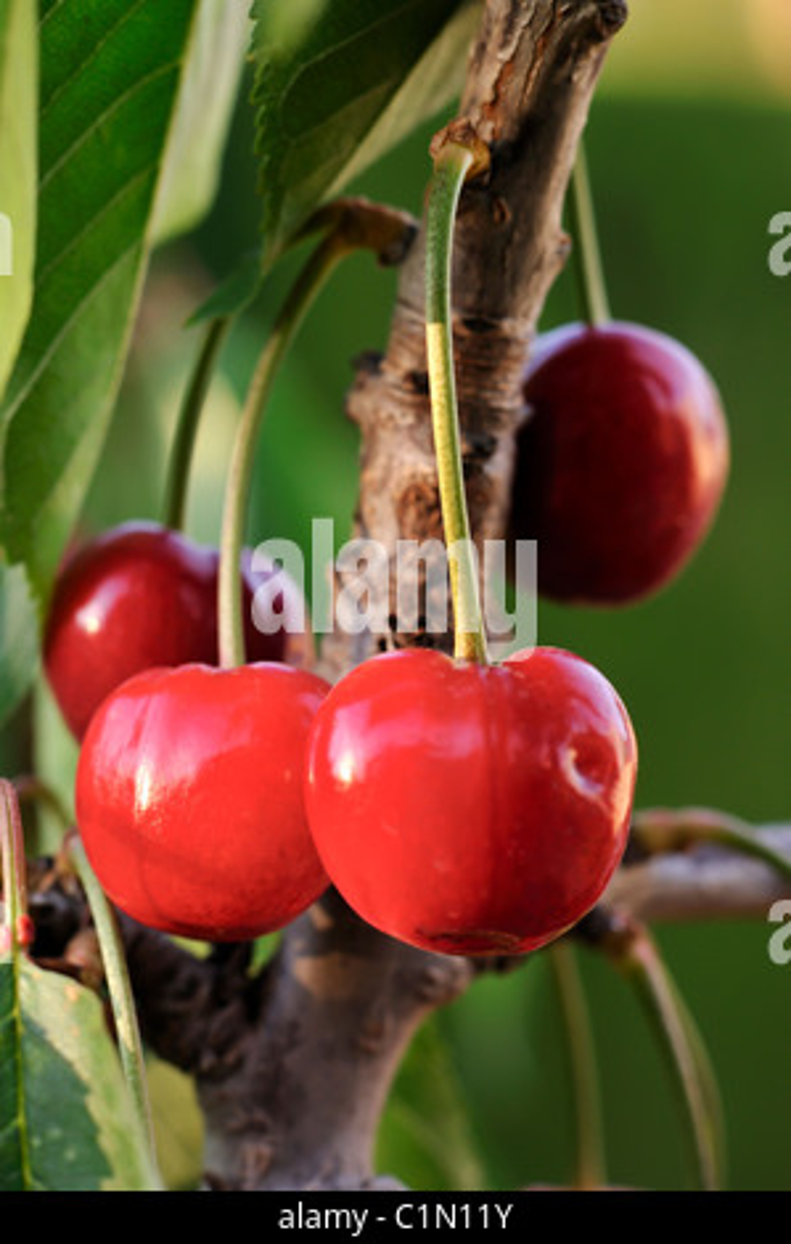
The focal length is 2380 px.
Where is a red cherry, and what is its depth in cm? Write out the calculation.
Location: (472, 795)
Endpoints: (308, 803), (633, 787)
Apparent size = √((633 − 308)² + (803 − 787)²) = 325 px
Real size ≈ 2.5 cm
Distance from the camera = focal length × real size / apparent size = 2380 × 2.5 / 325 = 18.3 cm
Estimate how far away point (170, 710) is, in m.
0.199
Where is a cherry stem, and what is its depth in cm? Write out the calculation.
Location: (443, 395)
Endpoints: (443, 136), (464, 660)
Apparent size = √((464 − 443)² + (660 − 136)²) = 524 px
Real size ≈ 4.1 cm
Distance from the camera = focal length × real size / apparent size = 2380 × 4.1 / 524 = 18.6 cm
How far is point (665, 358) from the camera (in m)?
0.252
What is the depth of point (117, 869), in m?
0.200
